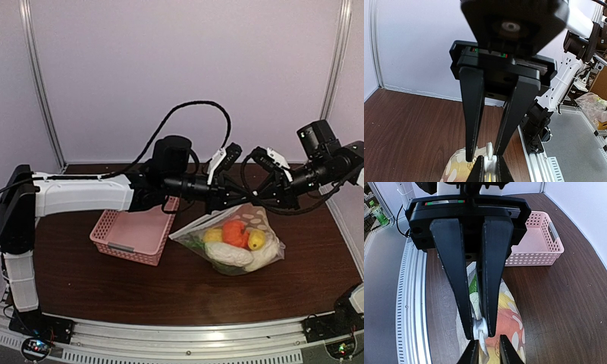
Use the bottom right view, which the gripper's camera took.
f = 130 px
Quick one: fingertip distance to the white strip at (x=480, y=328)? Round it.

1 in.

